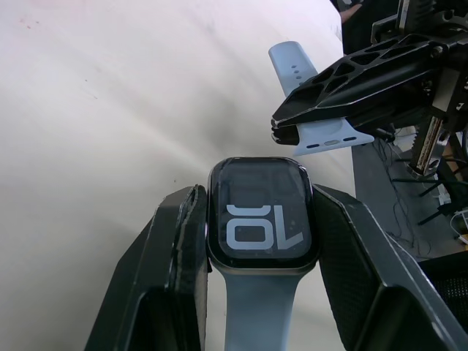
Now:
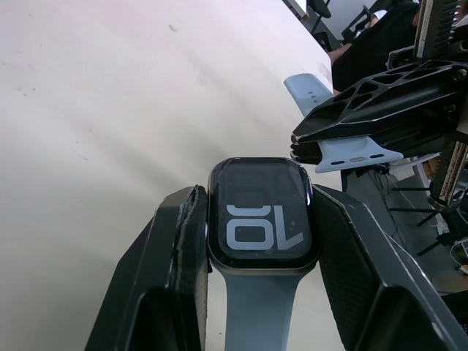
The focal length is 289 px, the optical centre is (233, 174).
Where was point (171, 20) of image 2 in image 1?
out of view
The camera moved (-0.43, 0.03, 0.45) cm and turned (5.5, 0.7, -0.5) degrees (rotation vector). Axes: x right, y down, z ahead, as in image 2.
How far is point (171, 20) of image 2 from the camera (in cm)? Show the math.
Same point in image 1: out of view, so can't triangulate
Depth by eye ~ 25.6 cm
